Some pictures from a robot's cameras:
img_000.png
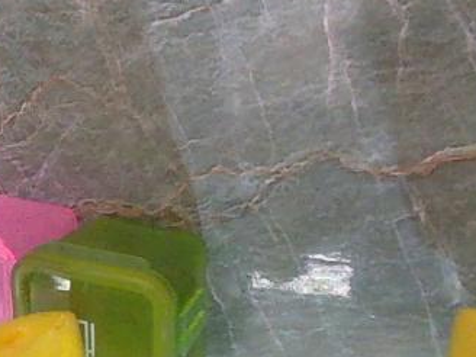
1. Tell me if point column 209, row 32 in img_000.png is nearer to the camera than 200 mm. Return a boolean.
true
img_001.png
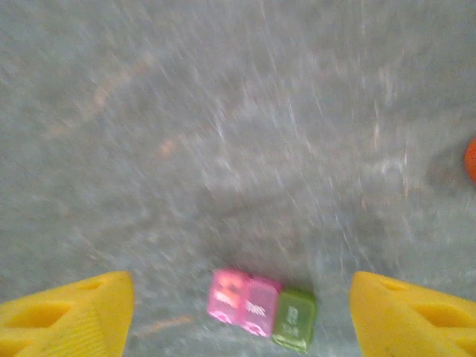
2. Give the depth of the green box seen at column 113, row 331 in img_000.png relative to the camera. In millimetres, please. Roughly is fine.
Approximately 95 mm.
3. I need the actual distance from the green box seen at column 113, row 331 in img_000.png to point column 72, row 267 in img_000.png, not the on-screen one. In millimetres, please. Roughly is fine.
About 12 mm, straight-line.
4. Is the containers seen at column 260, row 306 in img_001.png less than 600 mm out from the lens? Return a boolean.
true
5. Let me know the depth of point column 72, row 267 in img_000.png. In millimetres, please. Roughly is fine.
96 mm.
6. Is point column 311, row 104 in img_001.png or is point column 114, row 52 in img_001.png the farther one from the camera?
Point column 114, row 52 in img_001.png is farther.
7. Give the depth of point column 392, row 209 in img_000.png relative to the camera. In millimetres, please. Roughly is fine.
Somewhere near 98 mm.
